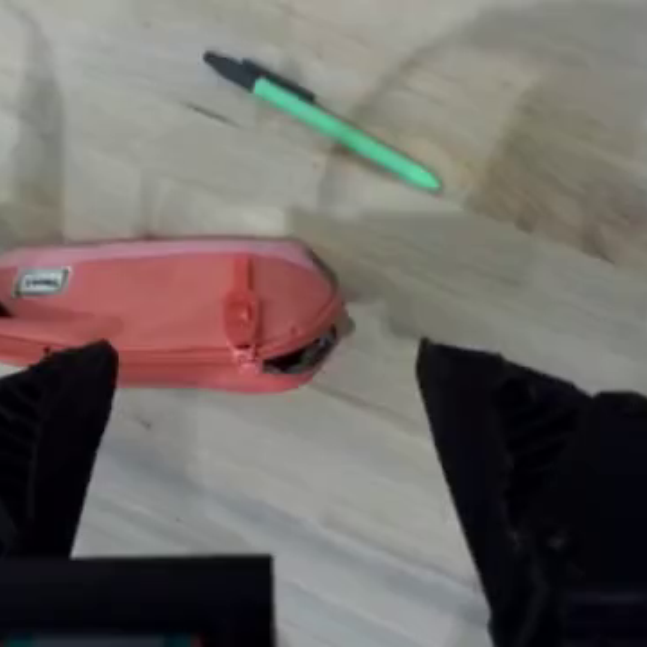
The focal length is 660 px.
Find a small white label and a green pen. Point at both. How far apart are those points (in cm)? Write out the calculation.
Small white label: at (42, 281), depth ≈ 38.5 cm
Green pen: at (245, 72), depth ≈ 35.6 cm
Offset in the image plane ≈ 16.4 cm
Depth offset = 38.5 − 35.6 = 2.9 cm
Straight-line distance = √(offset in the image plane² + depth offset²) = √(16.4² + 2.9²) = 16.7 cm
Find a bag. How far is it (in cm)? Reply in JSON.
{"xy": [216, 311], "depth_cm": 33.7}
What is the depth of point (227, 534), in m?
0.460
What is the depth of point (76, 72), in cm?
38.8
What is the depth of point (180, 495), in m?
0.460
